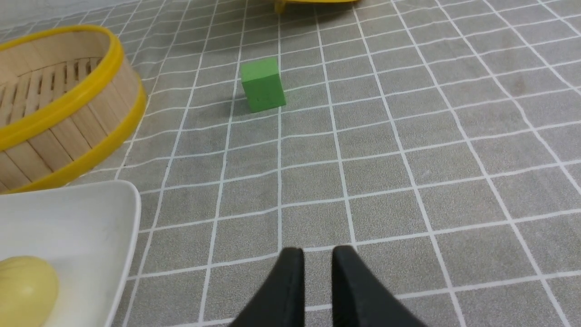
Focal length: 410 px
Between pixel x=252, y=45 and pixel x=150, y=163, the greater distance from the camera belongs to pixel x=252, y=45.
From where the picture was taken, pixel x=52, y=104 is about 342 mm away.
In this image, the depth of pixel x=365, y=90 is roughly 395 mm.
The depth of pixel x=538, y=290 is 223 mm.
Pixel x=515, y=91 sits 350 mm from the camera.
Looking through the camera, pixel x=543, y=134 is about 308 mm away.
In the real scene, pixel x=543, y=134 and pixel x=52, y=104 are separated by 388 mm, point to point.
